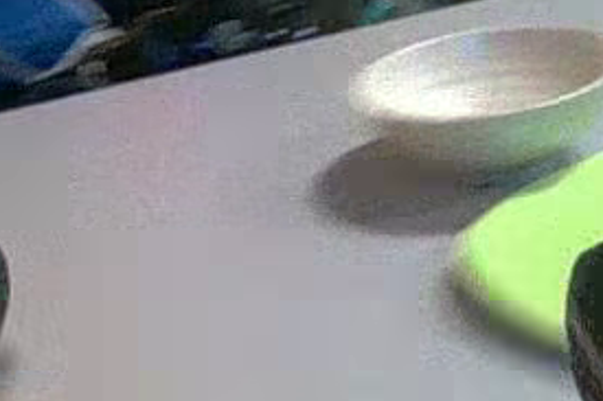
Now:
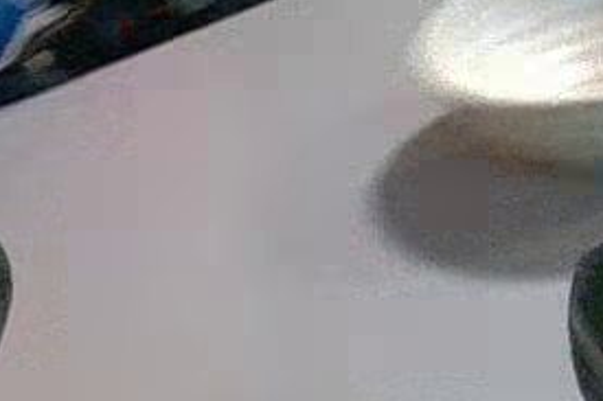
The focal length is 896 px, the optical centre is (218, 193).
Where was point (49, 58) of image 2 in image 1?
[100, 67]
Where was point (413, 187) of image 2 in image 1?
[338, 179]
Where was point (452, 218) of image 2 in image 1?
[357, 199]
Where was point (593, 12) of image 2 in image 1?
[482, 71]
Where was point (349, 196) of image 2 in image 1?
[294, 180]
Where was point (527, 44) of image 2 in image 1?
[438, 92]
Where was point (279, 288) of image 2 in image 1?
[229, 230]
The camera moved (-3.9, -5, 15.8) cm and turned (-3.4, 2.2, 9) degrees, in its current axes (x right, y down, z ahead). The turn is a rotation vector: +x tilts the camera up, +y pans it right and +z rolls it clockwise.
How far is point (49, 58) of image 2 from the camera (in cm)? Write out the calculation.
Same point in image 1: (100, 67)
Lens distortion: small
Corrected for the turn = (100, 67) rotated by (3.4, -2.2, -9) degrees = (41, 35)
Shift in y = 35 - 58 = -23 px
Pixels from centre = 35 - 193 = -158 px
Depth = (focal length * move down - pixels from centre * move ahead) / shift = (896 * (-5) - (-158) * 15.8) / (-23) = (-4480 - (-2496.4)) / (-23) = -1983.6 / (-23) = 86.2 cm
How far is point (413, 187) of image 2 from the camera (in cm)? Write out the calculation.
Same point in image 1: (338, 179)
Lens distortion: small
Corrected for the turn = (338, 179) rotated by (3.4, -2.2, -9) degrees = (296, 110)
Shift in x = 296 - 413 = -117 px
Pixels from centre = 296 - 218 = 78 px
Depth = (focal length * move right - pixels from centre * move ahead) / shift = (896 * (-3.9) - 78 * 15.8) / (-117) = (-3494.4 - 1232.4) / (-117) = -4726.8 / (-117) = 40.4 cm
